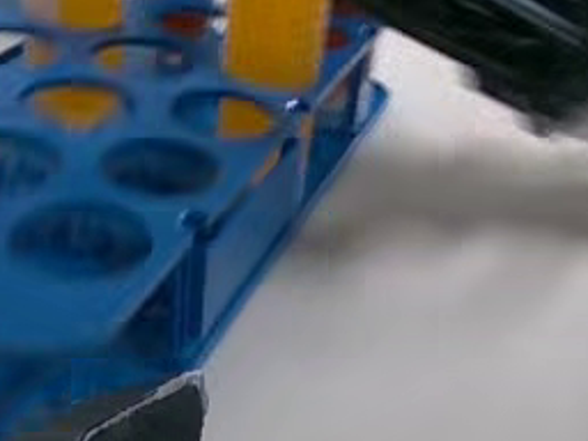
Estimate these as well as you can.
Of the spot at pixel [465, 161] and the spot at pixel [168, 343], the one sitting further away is the spot at pixel [465, 161].
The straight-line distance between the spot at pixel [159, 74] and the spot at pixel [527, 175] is 14.1 cm.
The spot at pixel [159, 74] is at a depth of 28.1 cm.
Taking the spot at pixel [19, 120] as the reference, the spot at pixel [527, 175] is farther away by 10.6 cm.
